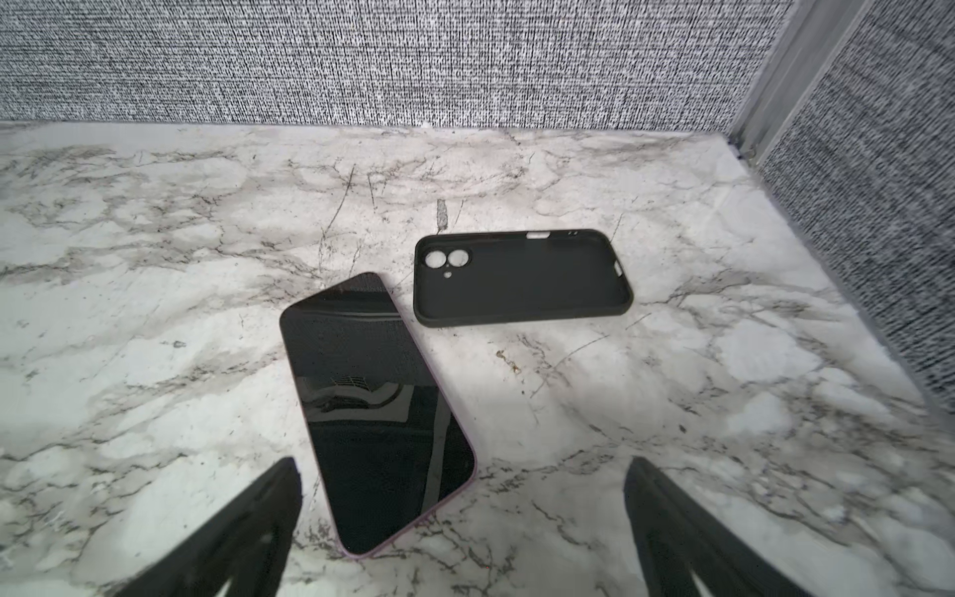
(1) On which side, left or right, of the fingers is the soft rectangular phone case seen at (x=521, y=279)? Reply in plain English.
Solution: That's right.
(2) 70mm forward along the gripper axis — would that still leave it short of the soft rectangular phone case seen at (x=521, y=279)?
Solution: yes
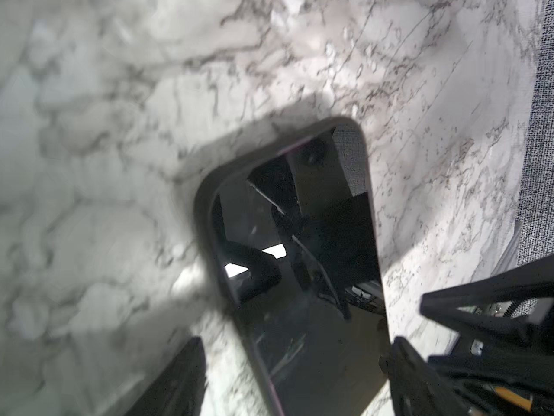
(3) On which side, left or right, of the fingers is the dark case seen at (x=204, y=215)? Reply in plain English.
Solution: That's left.
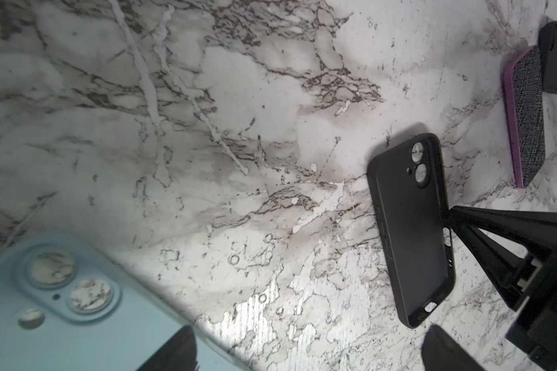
(4) On which side, left or right, of the fingers is the light blue case seen at (x=21, y=337)? Reply in plain English.
Solution: That's left.
